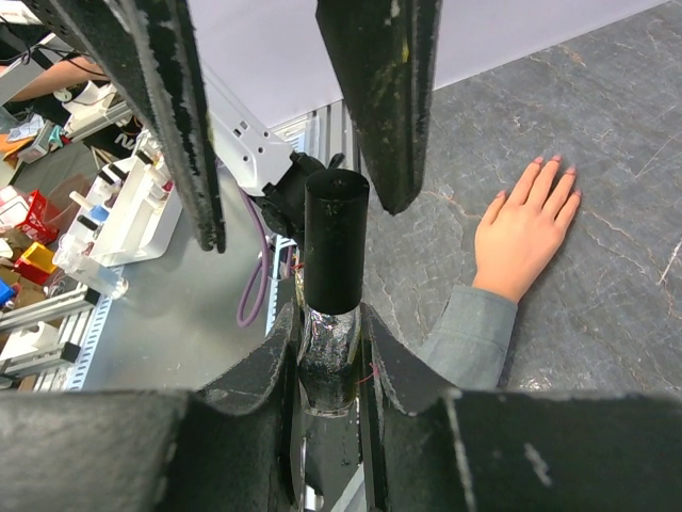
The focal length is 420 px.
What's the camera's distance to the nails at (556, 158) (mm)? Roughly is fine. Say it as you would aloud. Four hundred seventy-seven millimetres.
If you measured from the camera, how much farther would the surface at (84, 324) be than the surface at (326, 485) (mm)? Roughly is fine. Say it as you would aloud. Three hundred twenty-two millimetres.
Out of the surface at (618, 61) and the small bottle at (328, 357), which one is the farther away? The surface at (618, 61).
